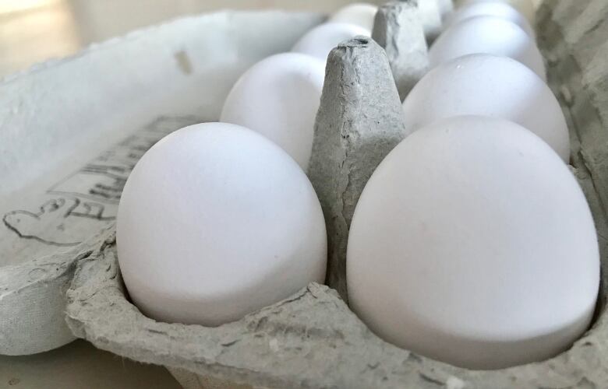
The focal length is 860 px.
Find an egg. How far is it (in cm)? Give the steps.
Pixel: (475, 247)
Endpoints: (379, 168), (580, 334)
Size in pixels = √((580 − 379)² + (334 − 168)²) = 261 px
Real size ≈ 4.5 cm
Depth = focal length × real size / size in pixels = 860 × 4.5 / 261 = 14.8 cm
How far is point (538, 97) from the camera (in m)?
0.195
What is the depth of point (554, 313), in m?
0.147
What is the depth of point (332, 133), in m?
0.186
